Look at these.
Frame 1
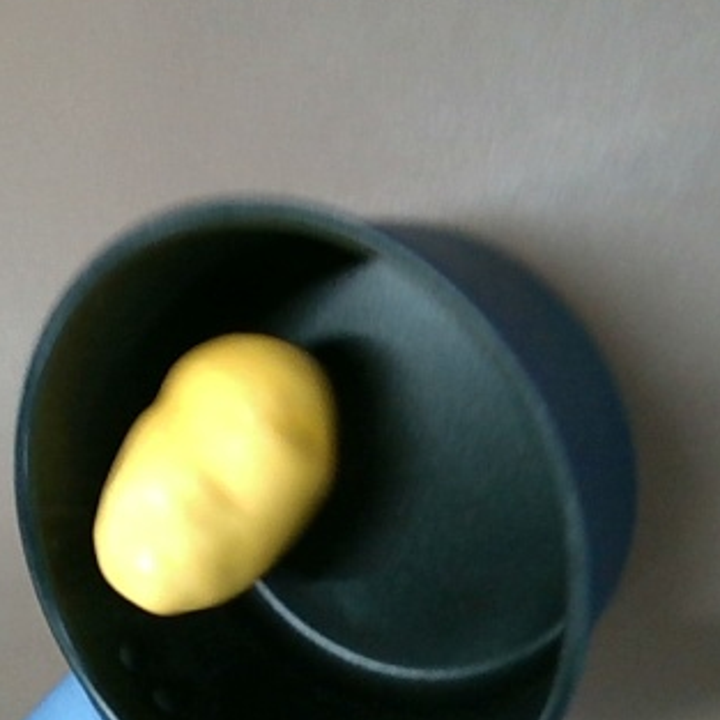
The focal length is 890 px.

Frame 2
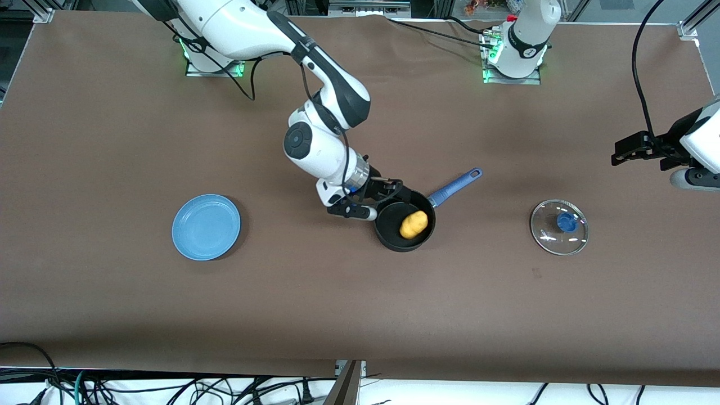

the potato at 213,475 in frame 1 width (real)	6.1 centimeters
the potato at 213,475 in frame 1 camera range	25.8 centimeters
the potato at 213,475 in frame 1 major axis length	9.1 centimeters
